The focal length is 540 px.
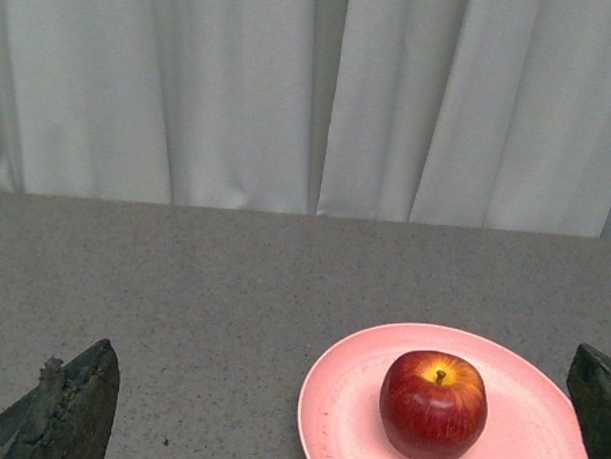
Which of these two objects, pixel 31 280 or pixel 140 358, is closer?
pixel 140 358

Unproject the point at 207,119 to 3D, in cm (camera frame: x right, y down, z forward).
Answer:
(-12.6, -14.1, 70.2)

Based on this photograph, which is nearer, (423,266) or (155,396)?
(155,396)

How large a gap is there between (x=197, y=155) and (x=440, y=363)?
0.46 metres

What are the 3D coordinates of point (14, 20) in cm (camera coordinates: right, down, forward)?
(-34.4, -24.6, 63.8)

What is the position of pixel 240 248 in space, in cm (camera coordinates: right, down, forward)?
(-8.1, 2.4, 67.1)

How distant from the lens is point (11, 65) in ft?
2.19

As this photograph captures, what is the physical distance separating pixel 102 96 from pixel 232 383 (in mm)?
422

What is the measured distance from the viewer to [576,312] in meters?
0.61

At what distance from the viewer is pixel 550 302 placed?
2.030ft

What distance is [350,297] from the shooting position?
0.59m

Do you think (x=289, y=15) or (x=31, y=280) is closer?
(x=31, y=280)

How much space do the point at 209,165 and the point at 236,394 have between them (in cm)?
36.7

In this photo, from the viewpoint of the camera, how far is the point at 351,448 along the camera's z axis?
409mm

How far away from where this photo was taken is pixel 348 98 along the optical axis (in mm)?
667

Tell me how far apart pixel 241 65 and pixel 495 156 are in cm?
33.9

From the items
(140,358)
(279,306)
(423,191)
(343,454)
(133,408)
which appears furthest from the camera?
(423,191)

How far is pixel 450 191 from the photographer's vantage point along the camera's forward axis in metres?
0.73

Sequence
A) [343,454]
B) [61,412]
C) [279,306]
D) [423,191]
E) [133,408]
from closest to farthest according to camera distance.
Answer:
[61,412] → [343,454] → [133,408] → [279,306] → [423,191]

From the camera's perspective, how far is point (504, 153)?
0.72 meters

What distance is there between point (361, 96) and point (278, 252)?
8.43 inches

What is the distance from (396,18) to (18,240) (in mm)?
520

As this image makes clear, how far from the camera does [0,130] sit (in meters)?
0.74
